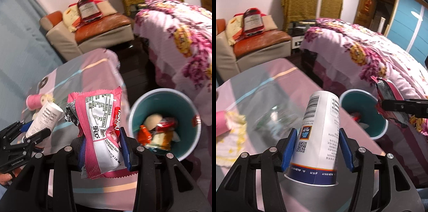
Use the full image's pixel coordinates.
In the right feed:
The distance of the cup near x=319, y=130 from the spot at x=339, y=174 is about 15.9 cm.
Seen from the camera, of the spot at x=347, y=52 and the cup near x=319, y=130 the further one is the spot at x=347, y=52.
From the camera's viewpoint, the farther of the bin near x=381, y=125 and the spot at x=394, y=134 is the spot at x=394, y=134.
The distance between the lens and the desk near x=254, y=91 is 26.6 cm.
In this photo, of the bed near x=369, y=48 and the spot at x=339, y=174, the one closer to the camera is the spot at x=339, y=174.
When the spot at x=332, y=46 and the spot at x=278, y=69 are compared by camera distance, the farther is the spot at x=332, y=46.
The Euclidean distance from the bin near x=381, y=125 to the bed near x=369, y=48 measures 41.2 cm.
